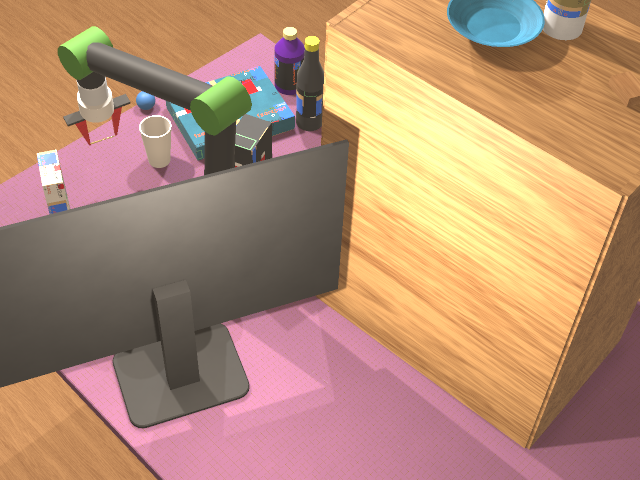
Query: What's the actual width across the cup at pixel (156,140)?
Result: 0.06 m
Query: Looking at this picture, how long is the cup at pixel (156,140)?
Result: 0.11 m
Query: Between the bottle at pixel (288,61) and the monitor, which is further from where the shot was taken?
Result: the bottle
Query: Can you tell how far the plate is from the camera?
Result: 1.50 m
